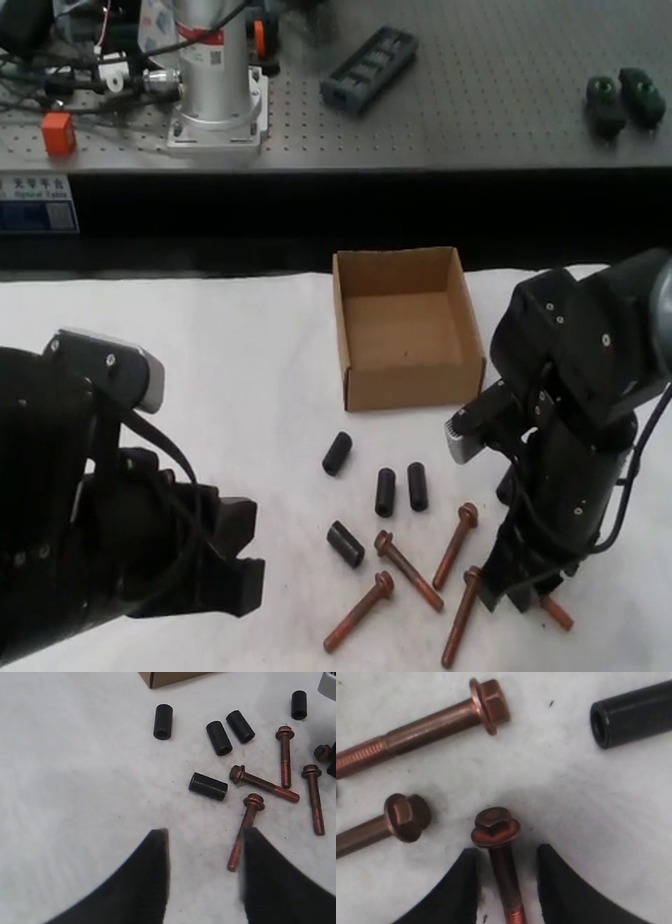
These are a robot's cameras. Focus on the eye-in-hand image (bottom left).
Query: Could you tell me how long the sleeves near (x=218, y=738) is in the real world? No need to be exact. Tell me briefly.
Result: 4 centimeters or so.
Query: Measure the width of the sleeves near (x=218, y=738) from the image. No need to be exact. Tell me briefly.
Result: About 2 centimeters.
